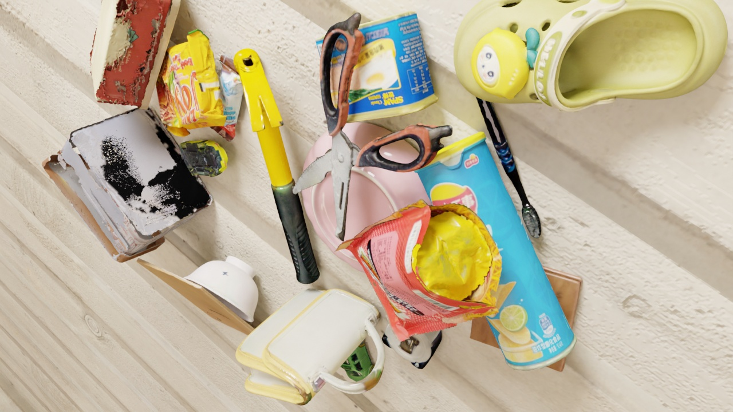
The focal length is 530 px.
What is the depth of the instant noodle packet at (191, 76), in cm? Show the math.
Edge pixels: (193, 30), (210, 127)
Actual span across the line of sight ≈ 11.9 cm
Apparent span = sqrt((210 - 193)^2 + (127 - 30)^2) = 98 px
Distance from the camera = focal length * actual span / apparent span = 530 * 11.9 / 98 = 64.4 cm
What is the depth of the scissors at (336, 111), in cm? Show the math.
Edge pixels: (335, 234), (451, 127)
Actual span across the line of sight ≈ 14.6 cm
Apparent span = sqrt((451 - 335)^2 + (234 - 127)^2) = 158 px
Distance from the camera = focal length * actual span / apparent span = 530 * 14.6 / 158 = 49.0 cm
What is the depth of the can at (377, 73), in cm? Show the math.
Edge pixels: (330, 83), (427, 59)
Actual span across the line of sight ≈ 9.3 cm
Apparent span = sqrt((427 - 330)^2 + (83 - 59)^2) = 100 px
Distance from the camera = focal length * actual span / apparent span = 530 * 9.3 / 100 = 49.3 cm
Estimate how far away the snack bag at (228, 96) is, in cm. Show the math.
Edge pixels: (232, 60), (225, 139)
Actual span across the line of sight ≈ 9.7 cm
Apparent span = sqrt((232 - 225)^2 + (139 - 60)^2) = 79 px
Distance from the camera = focal length * actual span / apparent span = 530 * 9.7 / 79 = 65.1 cm
